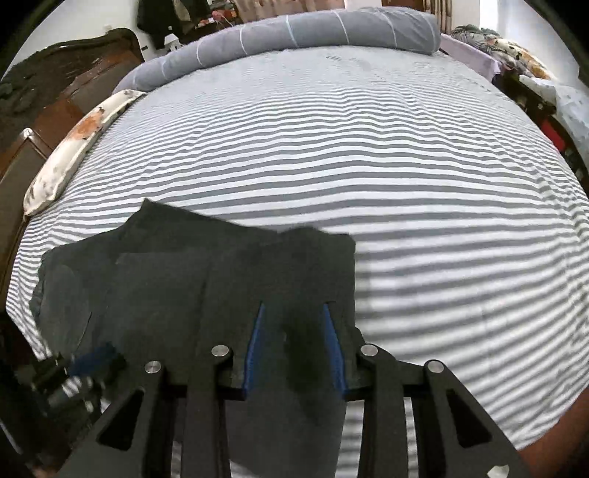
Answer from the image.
Q: Camera-wise, the spot at [175, 315] or the spot at [230, 225], which is closer?
A: The spot at [175, 315].
Q: I'm trying to tell which is farther from the camera, the spot at [263, 289] or the spot at [191, 194].
A: The spot at [191, 194].
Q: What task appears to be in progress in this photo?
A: Folding or arranging a dark garment
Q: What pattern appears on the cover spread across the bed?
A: Grey and white stripes
Q: Depth-wise, the spot at [161, 331] or the spot at [124, 273]: which comes first?
A: The spot at [161, 331].
Q: Does the pants located at [176, 272] sit beyond the 40cm mark from the camera? Answer yes or no.
A: No.
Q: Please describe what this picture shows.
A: A robotic gripper is positioned over a dark garment lying on a bed with a striped cover, with a rolled grey fabric item along the far side and a pale patterned pillow at the left.
